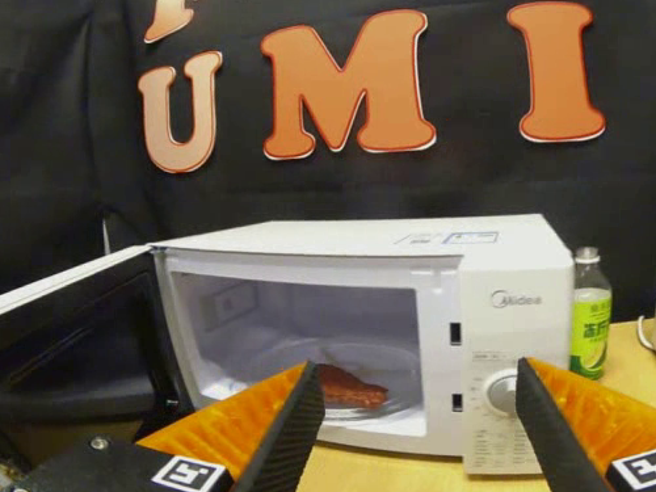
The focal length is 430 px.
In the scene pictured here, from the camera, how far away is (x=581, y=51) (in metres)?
0.534

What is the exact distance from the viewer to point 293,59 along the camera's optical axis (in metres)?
0.750

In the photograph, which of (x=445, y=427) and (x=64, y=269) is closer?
(x=445, y=427)

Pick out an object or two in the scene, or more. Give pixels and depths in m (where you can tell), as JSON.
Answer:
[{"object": "microwave", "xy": [410, 328]}, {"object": "food", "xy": [349, 389], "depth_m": 0.445}]

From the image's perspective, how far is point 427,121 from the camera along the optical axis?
669mm

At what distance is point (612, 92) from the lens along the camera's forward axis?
529 mm

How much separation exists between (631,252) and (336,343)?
0.512 m

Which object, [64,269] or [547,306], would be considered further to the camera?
[64,269]

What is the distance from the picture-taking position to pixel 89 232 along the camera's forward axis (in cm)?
101.4

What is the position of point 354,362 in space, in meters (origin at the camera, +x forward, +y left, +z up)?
(0.528, -0.029, -0.174)

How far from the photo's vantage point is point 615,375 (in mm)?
432

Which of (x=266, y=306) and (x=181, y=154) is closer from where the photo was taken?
(x=266, y=306)

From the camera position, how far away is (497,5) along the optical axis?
0.574 meters

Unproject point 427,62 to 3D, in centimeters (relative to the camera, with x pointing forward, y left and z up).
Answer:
(64.8, -16.6, 36.4)

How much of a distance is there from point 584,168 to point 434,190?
0.262m

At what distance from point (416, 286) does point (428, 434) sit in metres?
0.173

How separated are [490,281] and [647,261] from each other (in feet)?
1.716

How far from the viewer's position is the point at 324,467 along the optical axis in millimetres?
375
